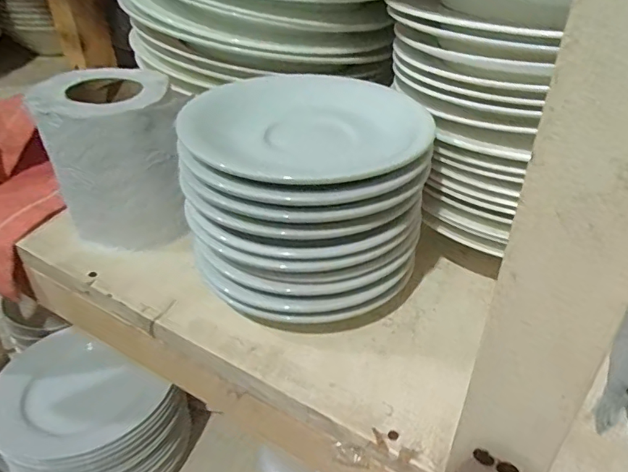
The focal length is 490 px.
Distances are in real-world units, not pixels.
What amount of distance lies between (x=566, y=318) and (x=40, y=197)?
0.404m

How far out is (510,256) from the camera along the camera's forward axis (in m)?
0.145

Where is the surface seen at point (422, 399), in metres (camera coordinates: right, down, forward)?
(0.059, 0.088, 0.255)

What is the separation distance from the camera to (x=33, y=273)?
0.376m

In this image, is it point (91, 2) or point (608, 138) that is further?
point (91, 2)

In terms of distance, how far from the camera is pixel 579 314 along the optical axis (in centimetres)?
13.9

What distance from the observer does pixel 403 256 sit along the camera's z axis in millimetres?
287

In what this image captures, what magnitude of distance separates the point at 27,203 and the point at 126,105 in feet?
0.477

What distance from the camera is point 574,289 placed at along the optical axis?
0.448ft

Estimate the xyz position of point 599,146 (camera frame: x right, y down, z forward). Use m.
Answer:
(0.072, -0.023, 0.115)

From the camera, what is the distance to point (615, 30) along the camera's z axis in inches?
4.07

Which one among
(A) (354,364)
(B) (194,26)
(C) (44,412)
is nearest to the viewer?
(A) (354,364)

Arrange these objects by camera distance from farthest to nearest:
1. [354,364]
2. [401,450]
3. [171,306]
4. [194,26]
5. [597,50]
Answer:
[194,26], [171,306], [354,364], [401,450], [597,50]

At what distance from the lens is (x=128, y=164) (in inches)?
13.23

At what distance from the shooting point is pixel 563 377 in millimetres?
154

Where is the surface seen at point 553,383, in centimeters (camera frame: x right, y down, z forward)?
(8.3, 5.1, 15.7)

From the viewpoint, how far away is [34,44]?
704 millimetres

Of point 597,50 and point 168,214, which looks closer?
point 597,50

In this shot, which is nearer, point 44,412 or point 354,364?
point 354,364

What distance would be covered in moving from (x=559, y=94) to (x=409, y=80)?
23.9cm

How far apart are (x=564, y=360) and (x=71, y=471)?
0.592 metres

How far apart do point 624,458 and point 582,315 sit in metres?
0.141

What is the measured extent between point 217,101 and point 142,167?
0.253 ft
